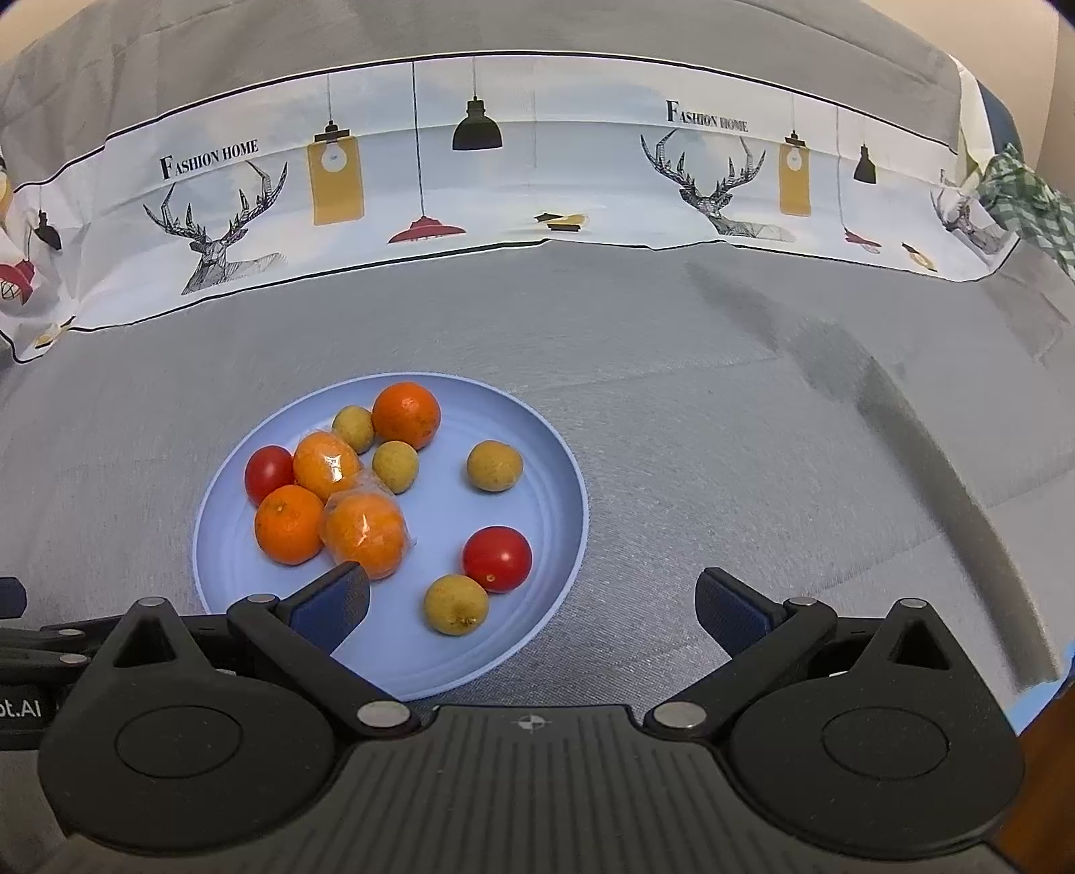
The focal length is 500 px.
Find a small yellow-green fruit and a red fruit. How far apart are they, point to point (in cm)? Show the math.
Small yellow-green fruit: pixel (494, 465), depth ≈ 25.7 cm
Red fruit: pixel (498, 557), depth ≈ 21.7 cm
Offset across the image ≈ 3.9 cm
Depth offset = 25.7 - 21.7 = 4.0 cm
Distance = sqrt(offset across the image^2 + depth offset^2) = sqrt(3.9^2 + 4.0^2) = 5.6 cm
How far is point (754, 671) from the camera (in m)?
0.07
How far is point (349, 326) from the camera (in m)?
0.38
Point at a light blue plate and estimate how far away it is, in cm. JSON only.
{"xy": [394, 647], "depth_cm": 20.6}
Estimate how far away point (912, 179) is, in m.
0.61
